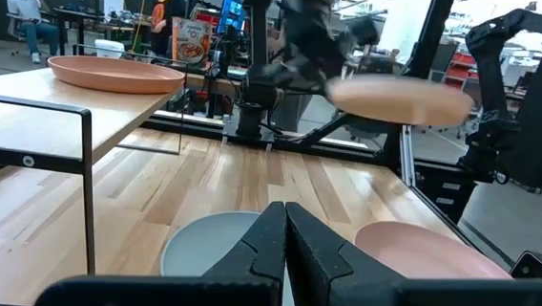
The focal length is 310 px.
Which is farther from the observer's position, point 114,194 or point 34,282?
point 114,194

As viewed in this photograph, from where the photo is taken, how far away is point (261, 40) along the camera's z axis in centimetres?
73.3

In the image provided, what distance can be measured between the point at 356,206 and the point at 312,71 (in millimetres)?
253

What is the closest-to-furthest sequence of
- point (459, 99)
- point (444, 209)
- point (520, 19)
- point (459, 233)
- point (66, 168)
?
point (66, 168), point (459, 99), point (459, 233), point (520, 19), point (444, 209)

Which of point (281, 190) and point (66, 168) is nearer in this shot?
point (66, 168)

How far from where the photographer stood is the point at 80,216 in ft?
1.279

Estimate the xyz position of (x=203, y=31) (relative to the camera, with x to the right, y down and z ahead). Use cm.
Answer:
(-49.1, -88.3, 224.7)

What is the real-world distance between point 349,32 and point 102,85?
1.186 ft

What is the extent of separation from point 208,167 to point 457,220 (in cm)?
72.0

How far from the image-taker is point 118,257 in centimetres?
33.6

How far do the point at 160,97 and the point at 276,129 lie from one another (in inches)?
15.81

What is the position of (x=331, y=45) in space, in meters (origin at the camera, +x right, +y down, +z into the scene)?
(0.091, -0.162, 0.474)

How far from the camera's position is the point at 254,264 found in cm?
6.2

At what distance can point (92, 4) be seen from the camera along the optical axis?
13.737 ft

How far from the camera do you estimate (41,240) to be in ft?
1.104

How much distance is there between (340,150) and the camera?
2.653 ft

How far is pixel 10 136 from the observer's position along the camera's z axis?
9.39 inches
